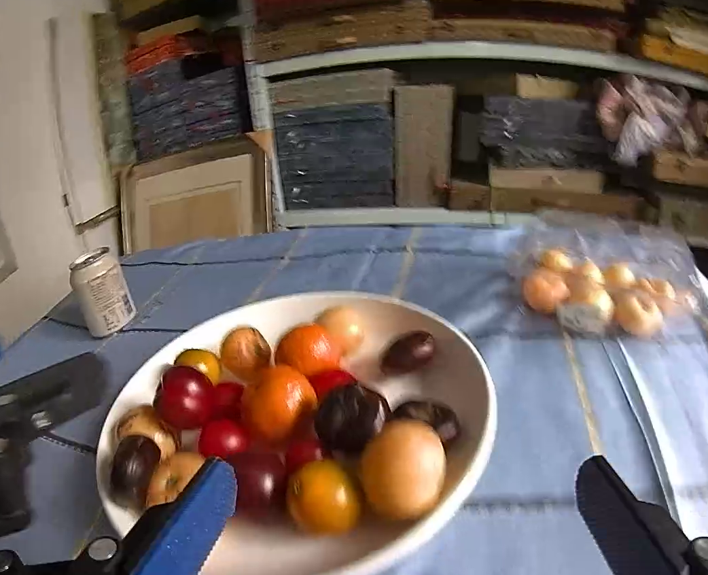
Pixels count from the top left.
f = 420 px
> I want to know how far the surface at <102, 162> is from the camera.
Approximately 136.4 centimetres.
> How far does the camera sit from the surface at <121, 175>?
Approximately 140.7 centimetres.
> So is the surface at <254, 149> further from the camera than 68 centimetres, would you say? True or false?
True.
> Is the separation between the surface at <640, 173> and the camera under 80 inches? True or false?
True.
